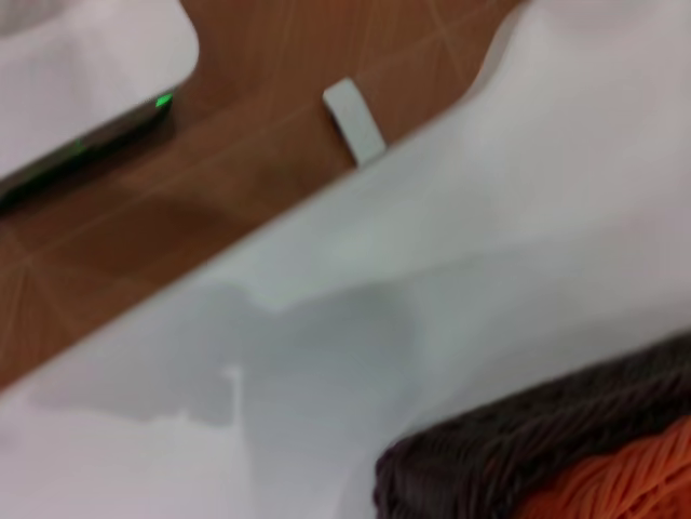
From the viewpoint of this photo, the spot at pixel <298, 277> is 0.271 meters away.
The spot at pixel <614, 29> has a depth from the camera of 0.343 meters.
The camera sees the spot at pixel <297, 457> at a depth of 0.273 meters.
